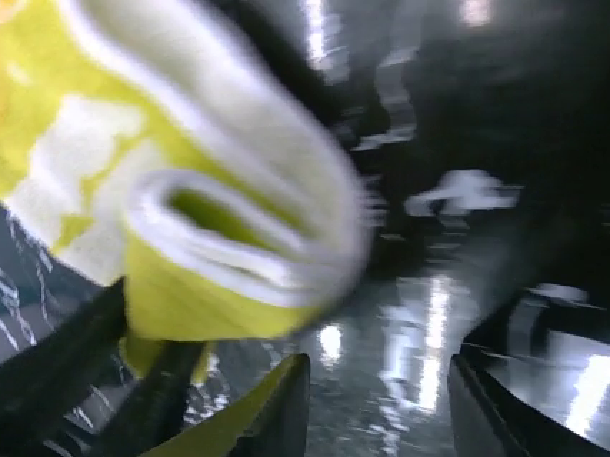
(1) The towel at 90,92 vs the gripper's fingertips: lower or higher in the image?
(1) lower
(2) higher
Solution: 2
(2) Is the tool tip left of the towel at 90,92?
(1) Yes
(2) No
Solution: 2
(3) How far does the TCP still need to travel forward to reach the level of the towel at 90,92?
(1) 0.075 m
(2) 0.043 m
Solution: 2
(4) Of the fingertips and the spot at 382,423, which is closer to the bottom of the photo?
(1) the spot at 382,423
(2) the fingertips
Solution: 1
